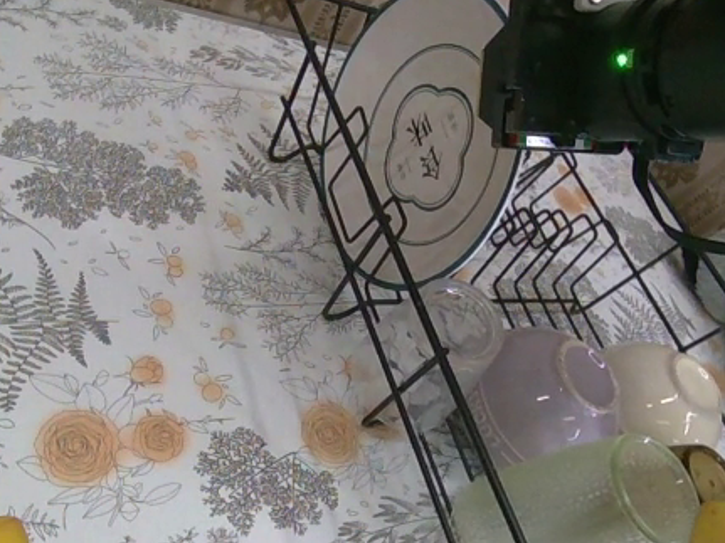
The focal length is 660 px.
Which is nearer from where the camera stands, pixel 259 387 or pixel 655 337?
pixel 259 387

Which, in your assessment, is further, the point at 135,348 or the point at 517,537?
the point at 135,348

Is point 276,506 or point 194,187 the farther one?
point 194,187

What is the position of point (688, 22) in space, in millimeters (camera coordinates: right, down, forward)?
(109, -83, 225)

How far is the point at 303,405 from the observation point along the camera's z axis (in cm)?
40.3

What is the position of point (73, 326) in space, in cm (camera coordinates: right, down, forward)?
(-16.0, 3.1, 35.6)

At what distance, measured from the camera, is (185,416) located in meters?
0.359

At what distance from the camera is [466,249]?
37.4cm

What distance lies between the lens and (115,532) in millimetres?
306

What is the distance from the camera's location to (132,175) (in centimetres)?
43.9

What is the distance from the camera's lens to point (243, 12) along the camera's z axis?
0.642 metres

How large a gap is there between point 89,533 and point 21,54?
33.1 cm

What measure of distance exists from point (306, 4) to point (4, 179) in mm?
386

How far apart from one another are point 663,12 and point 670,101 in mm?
32

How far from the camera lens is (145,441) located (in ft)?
1.112

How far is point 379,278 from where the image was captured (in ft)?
1.374

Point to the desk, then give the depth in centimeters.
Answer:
(52,318), 35.2 centimeters

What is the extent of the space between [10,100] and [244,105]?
0.180 metres
